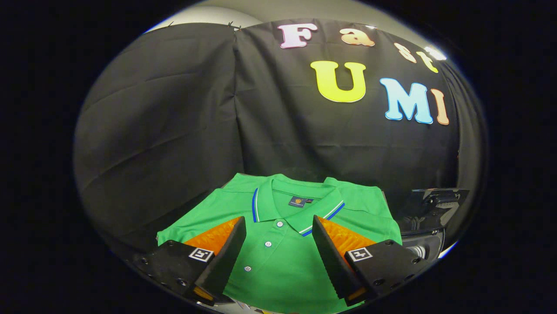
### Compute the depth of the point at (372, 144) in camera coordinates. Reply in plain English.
From where the picture was taken, the point at (372, 144) is about 27.9 inches away.

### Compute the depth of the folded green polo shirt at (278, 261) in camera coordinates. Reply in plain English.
From where the picture was taken, the folded green polo shirt at (278, 261) is about 5.5 inches away.

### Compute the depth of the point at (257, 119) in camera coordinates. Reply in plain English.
From where the picture was taken, the point at (257, 119) is about 31.1 inches away.

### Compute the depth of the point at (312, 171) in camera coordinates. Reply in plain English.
From where the picture was taken, the point at (312, 171) is about 35.3 inches away.

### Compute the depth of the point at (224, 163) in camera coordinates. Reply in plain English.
From where the picture was taken, the point at (224, 163) is about 30.0 inches away.

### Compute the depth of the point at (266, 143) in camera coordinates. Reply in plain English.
From where the picture was taken, the point at (266, 143) is about 33.5 inches away.

